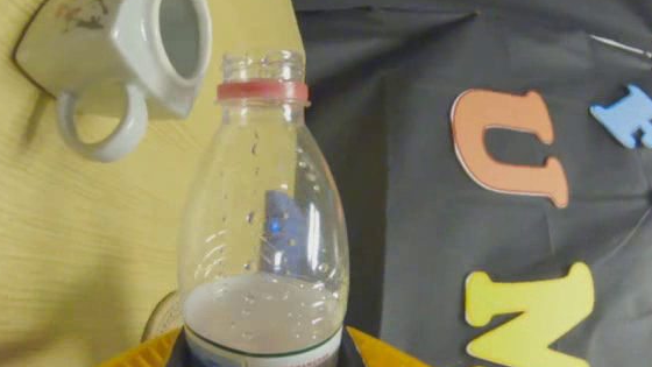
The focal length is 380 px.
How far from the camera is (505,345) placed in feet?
1.830

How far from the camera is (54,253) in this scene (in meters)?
0.170

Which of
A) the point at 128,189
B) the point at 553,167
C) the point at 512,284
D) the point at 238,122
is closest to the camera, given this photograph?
the point at 238,122

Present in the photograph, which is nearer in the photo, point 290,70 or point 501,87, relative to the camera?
point 290,70

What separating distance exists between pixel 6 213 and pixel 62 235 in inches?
1.77

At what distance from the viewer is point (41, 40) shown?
12.3cm

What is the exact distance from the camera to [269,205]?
10.4 cm

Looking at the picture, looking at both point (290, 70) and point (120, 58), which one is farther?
point (120, 58)

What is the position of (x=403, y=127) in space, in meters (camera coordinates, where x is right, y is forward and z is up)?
(0.166, 0.766, 0.132)

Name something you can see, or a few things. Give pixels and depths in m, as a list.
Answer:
- bottle [262, 267]: 0.102 m
- teapot [122, 42]: 0.124 m

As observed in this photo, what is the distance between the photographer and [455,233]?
662 millimetres

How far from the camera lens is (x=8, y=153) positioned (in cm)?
13.7

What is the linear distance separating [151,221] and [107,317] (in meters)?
0.096

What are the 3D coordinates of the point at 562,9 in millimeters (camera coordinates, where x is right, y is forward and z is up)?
(758, 849, 580)

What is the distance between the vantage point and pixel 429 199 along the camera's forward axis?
0.693m

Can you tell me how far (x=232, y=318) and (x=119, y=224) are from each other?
0.586 ft

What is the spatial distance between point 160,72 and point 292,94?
0.273 feet

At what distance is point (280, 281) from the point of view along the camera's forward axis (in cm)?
10.2
